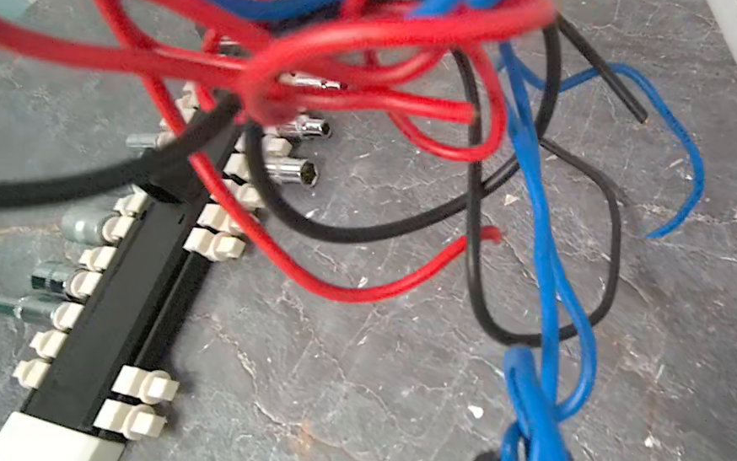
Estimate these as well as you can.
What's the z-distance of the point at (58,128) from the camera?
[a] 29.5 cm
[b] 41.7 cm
b
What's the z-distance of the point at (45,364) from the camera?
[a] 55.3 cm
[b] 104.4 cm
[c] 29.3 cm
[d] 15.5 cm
c
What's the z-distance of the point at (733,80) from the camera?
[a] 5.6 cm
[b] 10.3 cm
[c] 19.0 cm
c
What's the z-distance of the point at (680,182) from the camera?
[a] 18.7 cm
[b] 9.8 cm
a
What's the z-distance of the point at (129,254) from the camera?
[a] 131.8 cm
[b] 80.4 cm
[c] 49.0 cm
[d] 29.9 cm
d
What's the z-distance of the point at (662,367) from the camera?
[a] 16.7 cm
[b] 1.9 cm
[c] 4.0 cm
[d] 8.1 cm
a
